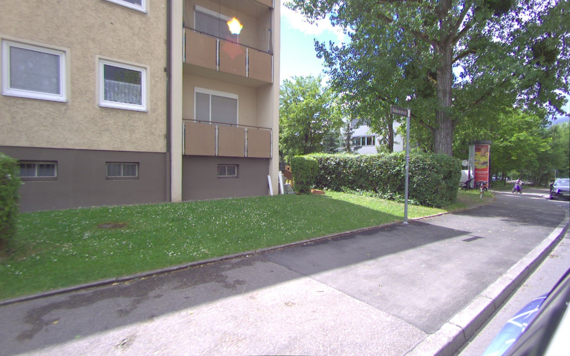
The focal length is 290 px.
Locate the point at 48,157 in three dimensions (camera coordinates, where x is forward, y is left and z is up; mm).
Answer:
(7285, 5750, 404)

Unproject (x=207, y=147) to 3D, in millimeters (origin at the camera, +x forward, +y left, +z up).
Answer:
(9619, 2392, 838)

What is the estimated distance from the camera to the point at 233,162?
1042 cm

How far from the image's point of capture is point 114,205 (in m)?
8.14

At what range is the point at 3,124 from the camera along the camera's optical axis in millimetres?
6788

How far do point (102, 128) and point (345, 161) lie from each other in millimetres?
9888

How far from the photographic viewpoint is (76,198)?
7.67m

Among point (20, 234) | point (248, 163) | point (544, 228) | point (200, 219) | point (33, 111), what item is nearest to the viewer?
point (20, 234)

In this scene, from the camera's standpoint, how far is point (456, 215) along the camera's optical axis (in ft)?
31.1

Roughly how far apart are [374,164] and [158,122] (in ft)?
28.6

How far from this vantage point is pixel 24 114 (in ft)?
22.9

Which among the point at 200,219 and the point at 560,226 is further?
the point at 560,226

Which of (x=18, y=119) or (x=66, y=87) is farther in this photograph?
(x=66, y=87)

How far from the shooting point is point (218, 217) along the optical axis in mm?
6735

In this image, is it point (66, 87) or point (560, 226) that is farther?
point (560, 226)

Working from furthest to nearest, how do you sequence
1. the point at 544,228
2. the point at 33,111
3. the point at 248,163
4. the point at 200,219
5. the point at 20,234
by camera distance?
the point at 248,163, the point at 544,228, the point at 33,111, the point at 200,219, the point at 20,234

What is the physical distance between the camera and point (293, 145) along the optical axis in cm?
3357

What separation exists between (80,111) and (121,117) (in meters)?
0.96

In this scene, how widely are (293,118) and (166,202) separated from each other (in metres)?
26.1

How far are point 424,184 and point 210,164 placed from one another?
308 inches

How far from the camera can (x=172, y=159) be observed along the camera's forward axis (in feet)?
29.6

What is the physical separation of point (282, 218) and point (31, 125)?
6.40 metres

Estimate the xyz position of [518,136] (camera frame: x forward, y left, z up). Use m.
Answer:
(28.68, -23.08, 3.53)
